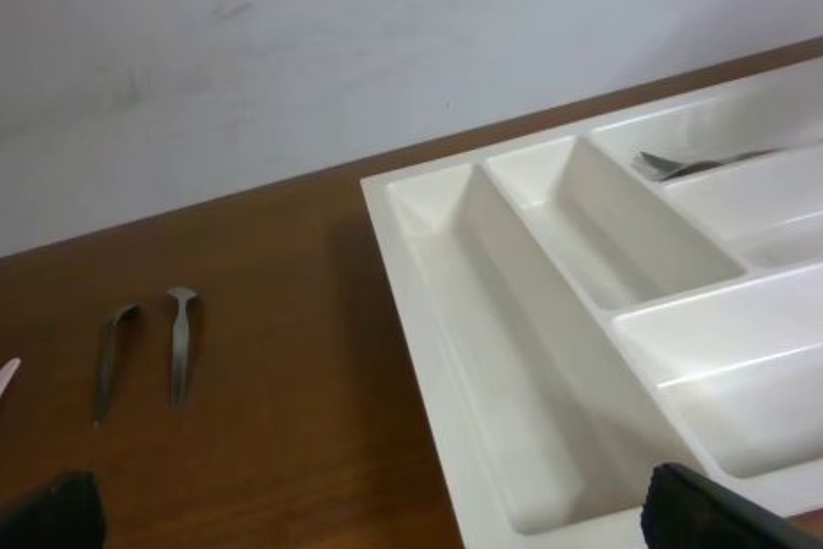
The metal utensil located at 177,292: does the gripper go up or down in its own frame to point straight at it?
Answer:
It's down.
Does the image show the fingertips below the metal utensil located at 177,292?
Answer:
Yes.
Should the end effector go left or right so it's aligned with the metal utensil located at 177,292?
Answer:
Confirmed: left.
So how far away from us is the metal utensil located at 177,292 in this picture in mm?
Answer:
477 mm, roughly.
